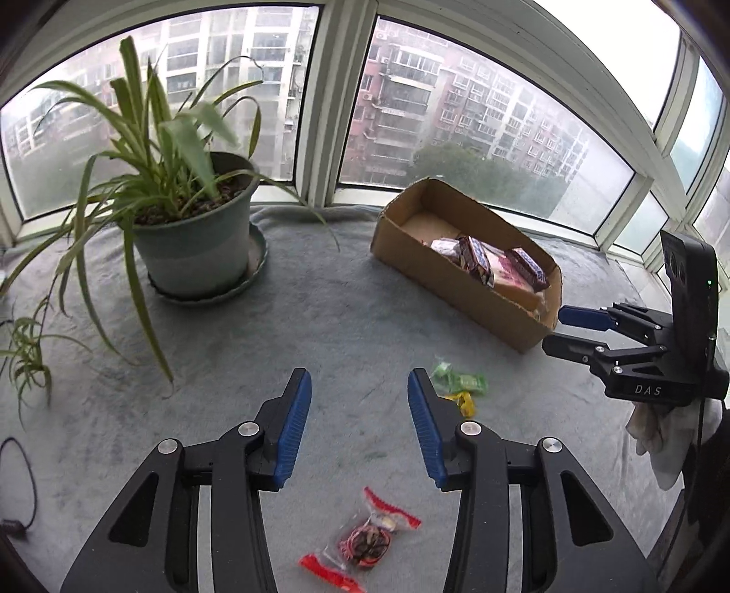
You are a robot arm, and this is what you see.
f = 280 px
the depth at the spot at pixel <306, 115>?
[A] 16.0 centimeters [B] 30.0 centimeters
[B] 30.0 centimeters
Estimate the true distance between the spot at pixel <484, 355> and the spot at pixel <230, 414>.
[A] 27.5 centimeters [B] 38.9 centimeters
[A] 27.5 centimeters
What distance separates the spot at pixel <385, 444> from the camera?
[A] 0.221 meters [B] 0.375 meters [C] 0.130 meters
[A] 0.221 meters
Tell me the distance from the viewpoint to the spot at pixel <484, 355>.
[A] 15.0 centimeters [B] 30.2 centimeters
[B] 30.2 centimeters
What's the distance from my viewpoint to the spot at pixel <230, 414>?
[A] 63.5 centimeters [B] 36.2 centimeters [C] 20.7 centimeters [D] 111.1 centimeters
[C] 20.7 centimeters
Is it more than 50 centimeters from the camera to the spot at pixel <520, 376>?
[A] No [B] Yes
[A] No
